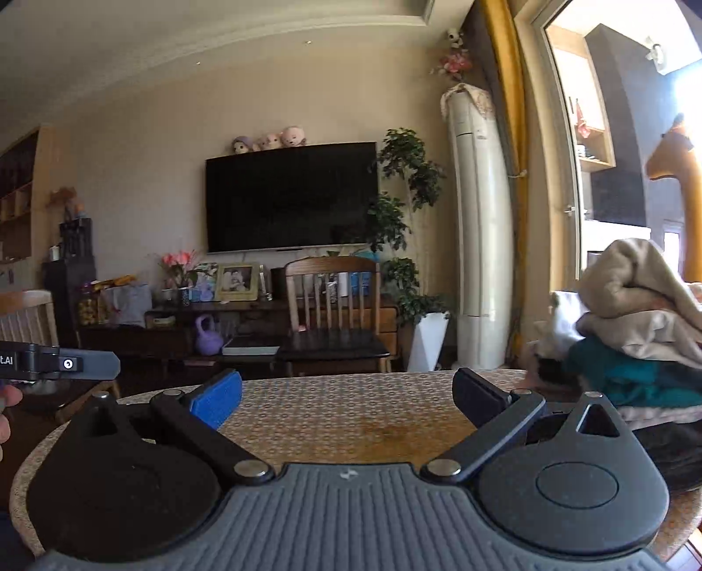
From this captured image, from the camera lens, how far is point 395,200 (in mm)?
1875

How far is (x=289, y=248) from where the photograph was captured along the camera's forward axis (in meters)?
2.127

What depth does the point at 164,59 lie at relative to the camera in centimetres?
172.0

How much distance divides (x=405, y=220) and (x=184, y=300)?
1529mm

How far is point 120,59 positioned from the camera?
1565mm

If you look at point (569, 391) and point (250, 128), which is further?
point (250, 128)

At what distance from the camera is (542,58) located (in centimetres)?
123.1

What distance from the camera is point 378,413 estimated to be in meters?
0.650

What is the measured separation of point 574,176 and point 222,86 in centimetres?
238.7

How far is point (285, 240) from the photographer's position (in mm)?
2108

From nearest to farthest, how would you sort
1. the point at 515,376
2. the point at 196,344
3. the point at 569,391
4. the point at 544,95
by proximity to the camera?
the point at 569,391
the point at 515,376
the point at 544,95
the point at 196,344

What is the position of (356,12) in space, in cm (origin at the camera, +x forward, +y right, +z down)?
(157.7, 5.1, -186.3)

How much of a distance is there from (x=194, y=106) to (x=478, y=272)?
91.24 inches

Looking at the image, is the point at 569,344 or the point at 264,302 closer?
the point at 569,344

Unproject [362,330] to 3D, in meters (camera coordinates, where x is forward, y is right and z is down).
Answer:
(1.489, 0.061, 0.158)

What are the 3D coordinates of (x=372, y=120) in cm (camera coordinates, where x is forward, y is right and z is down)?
(198.2, 15.4, -116.8)

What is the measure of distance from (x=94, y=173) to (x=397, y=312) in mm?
2747

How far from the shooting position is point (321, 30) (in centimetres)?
170.2

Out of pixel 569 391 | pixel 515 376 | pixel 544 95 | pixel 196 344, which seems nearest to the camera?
pixel 569 391

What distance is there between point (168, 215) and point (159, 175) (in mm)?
339

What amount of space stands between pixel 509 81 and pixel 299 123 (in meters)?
1.376

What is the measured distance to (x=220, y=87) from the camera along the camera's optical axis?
197.3 cm

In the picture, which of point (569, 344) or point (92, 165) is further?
point (92, 165)
